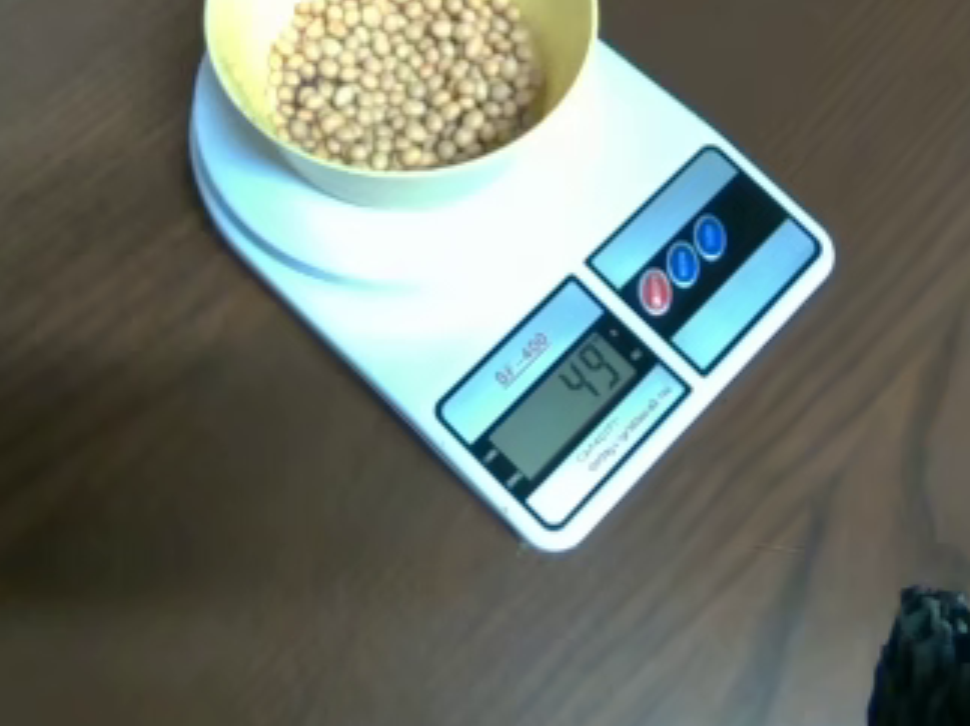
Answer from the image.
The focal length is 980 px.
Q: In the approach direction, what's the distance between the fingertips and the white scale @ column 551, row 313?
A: 220 mm
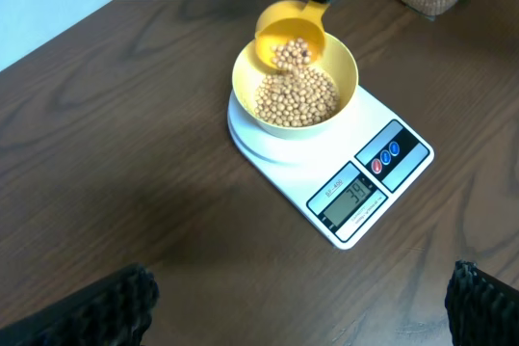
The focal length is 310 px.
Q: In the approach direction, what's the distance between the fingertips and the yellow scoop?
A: 223 mm
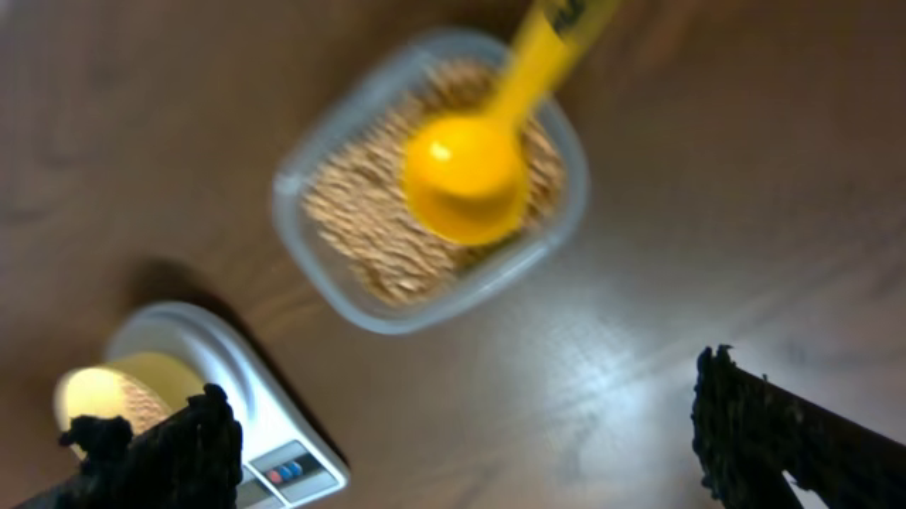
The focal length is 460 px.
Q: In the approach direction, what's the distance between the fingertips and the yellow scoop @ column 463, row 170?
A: 156 mm
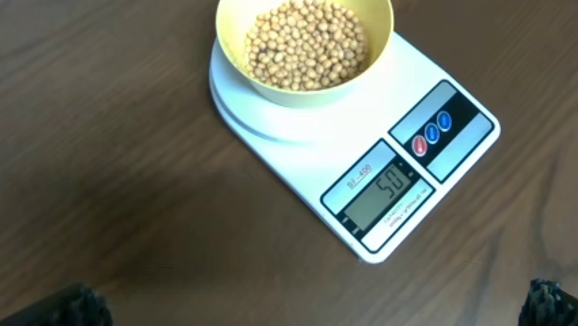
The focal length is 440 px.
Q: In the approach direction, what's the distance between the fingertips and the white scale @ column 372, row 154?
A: 220 mm
